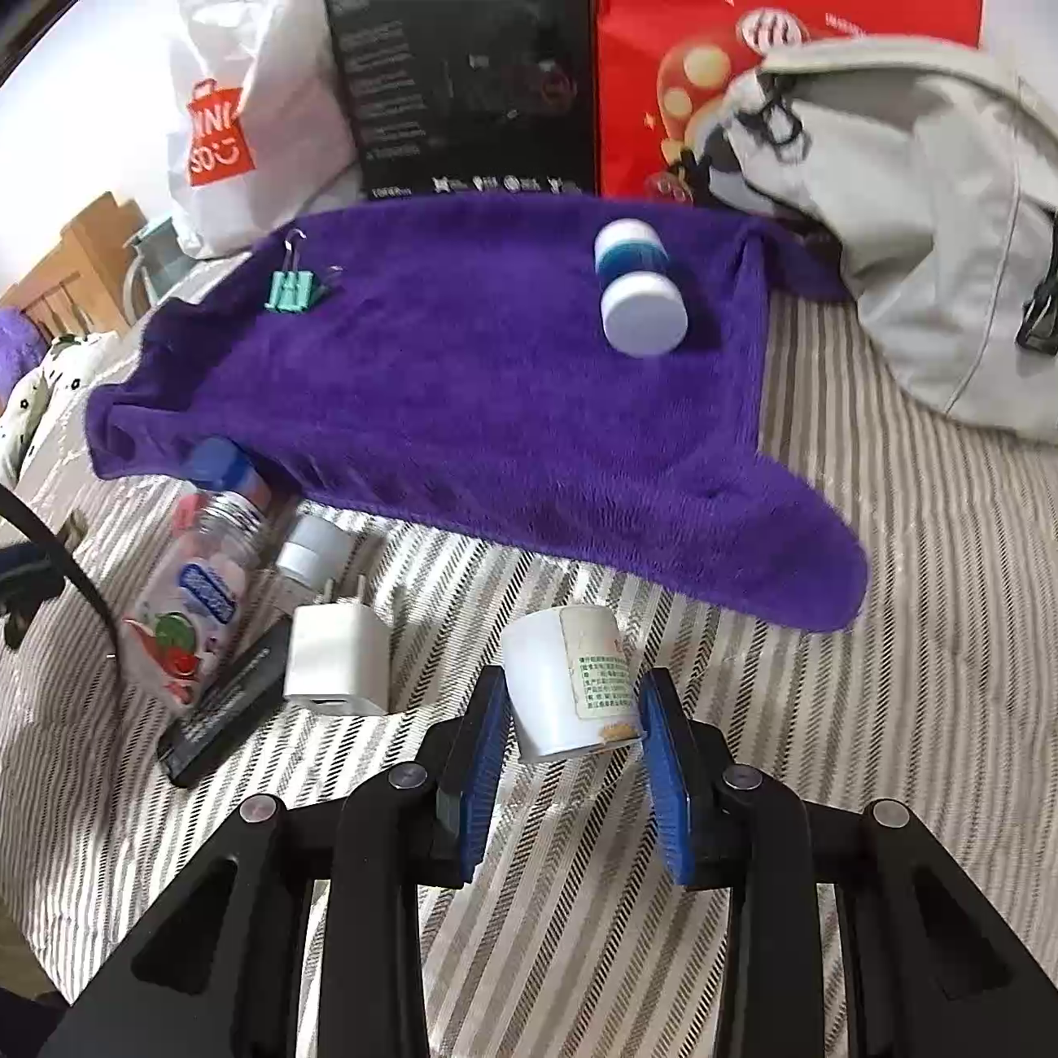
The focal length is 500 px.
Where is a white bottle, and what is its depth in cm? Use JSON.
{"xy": [570, 684], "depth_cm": 10.4}
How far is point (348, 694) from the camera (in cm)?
12.2
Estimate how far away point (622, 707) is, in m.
0.104
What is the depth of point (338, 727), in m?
0.140
